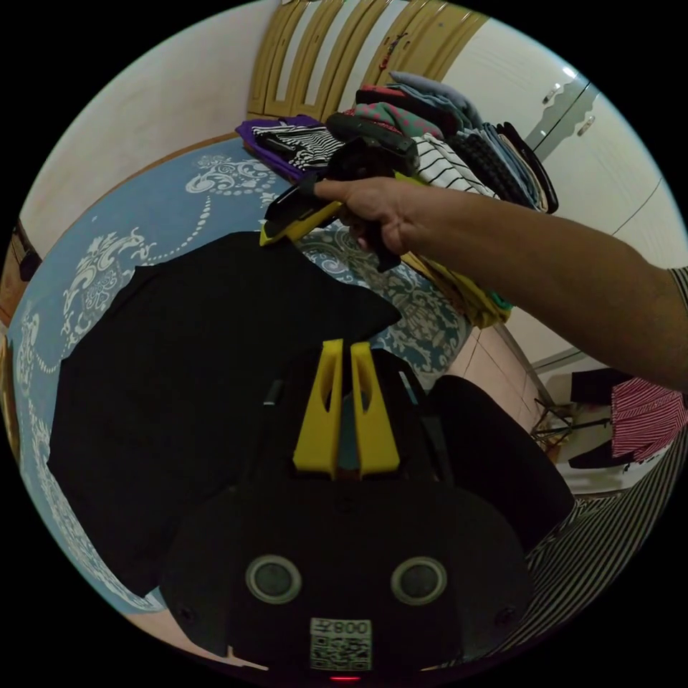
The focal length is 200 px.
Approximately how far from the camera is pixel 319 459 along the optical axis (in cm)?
6.3

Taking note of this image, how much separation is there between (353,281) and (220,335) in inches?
8.75

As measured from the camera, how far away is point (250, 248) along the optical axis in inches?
11.28

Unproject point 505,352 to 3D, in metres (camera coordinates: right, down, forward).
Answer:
(1.305, 0.012, 1.350)

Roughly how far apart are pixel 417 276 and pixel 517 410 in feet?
5.270

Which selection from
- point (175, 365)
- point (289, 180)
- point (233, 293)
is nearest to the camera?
point (175, 365)

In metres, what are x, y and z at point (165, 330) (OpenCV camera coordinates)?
(-0.247, -0.029, 0.210)

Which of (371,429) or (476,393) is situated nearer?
(371,429)

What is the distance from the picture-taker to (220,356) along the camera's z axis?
0.225 meters

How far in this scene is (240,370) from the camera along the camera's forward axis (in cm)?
22.7

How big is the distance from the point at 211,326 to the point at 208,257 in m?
0.131

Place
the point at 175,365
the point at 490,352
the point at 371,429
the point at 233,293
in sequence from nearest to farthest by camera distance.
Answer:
the point at 371,429 < the point at 175,365 < the point at 233,293 < the point at 490,352

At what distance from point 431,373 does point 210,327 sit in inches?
13.08

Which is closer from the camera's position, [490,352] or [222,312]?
[222,312]

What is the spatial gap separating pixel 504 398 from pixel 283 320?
5.303 feet

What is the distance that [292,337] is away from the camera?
0.850 feet

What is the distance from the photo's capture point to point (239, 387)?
219 mm

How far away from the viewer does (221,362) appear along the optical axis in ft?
0.732

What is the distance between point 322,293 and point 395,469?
269mm

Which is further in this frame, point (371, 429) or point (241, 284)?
point (241, 284)

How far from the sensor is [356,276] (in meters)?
0.333

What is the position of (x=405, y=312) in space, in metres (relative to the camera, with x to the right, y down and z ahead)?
(0.101, -0.066, 0.333)

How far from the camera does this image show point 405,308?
33.7cm
